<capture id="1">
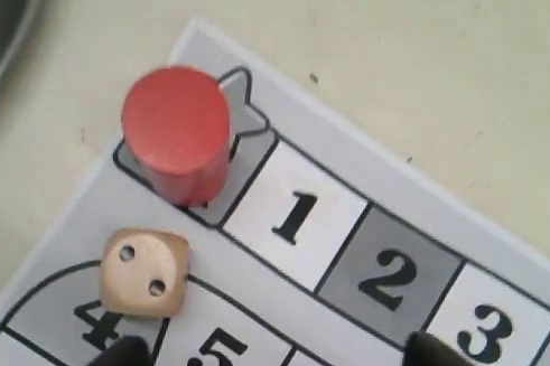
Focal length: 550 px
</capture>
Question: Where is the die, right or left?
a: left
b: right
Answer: a

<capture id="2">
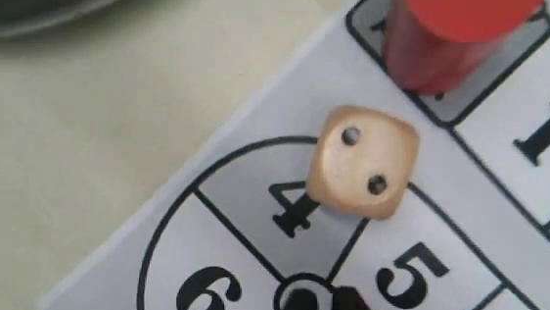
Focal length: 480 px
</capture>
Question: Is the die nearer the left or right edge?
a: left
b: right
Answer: b

